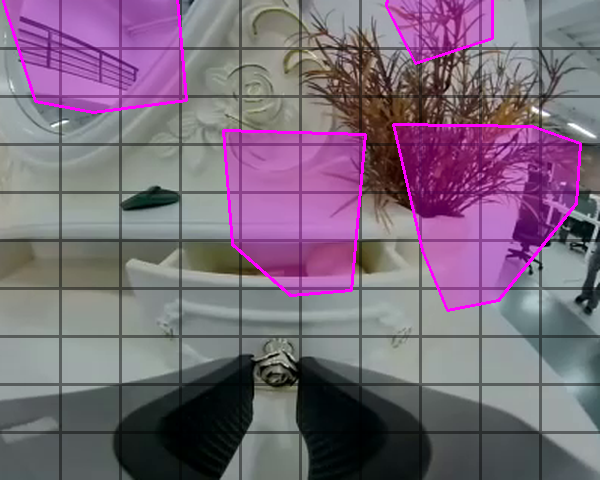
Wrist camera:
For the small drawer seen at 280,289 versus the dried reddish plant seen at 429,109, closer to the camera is the small drawer.
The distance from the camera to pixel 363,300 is 11.1 centimetres.
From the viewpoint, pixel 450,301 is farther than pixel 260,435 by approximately 11.1 centimetres.
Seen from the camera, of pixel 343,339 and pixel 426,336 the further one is pixel 426,336.
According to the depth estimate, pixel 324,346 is 11.2 centimetres from the camera.
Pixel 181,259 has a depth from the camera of 13.7 centimetres.
